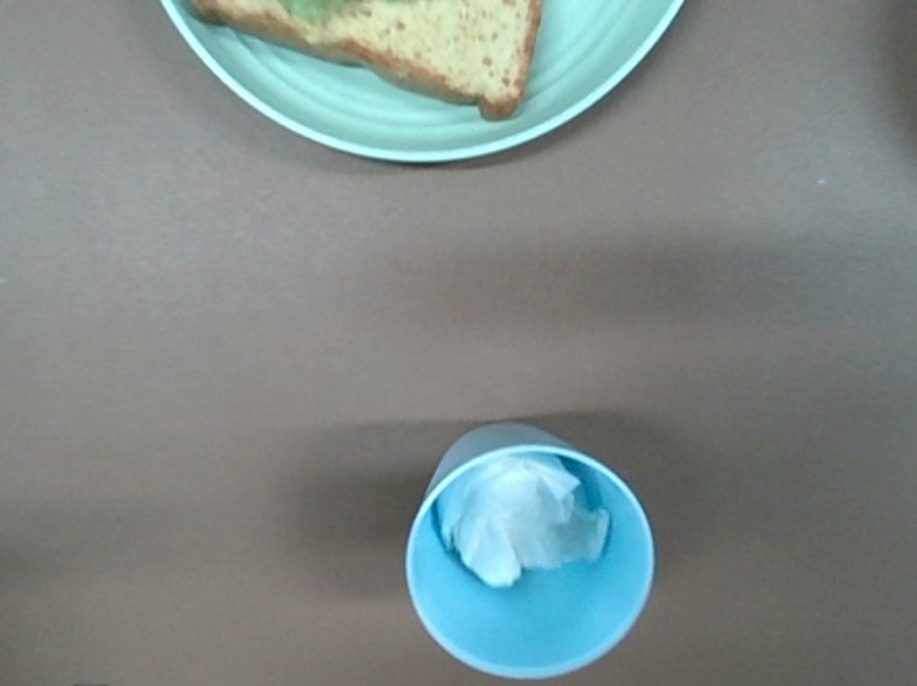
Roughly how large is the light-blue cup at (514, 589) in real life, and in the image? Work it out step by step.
Physical size ≈ 8.7 cm
Edge pixels: (475, 668), (582, 454)
Apparent size = √((582 - 475)² + (668 - 454)²) = 239 px
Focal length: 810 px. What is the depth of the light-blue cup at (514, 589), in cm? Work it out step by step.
Depth = focal length · physical size / apparent size = 810 · 8.7 / 239 = 29.5 cm
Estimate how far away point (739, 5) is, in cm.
28.8
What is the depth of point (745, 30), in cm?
28.9
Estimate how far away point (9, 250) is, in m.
0.31
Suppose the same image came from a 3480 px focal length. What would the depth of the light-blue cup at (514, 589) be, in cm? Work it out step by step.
Depth = focal length · physical size / apparent size = 3480 · 8.7 / 239 = 126.7 cm
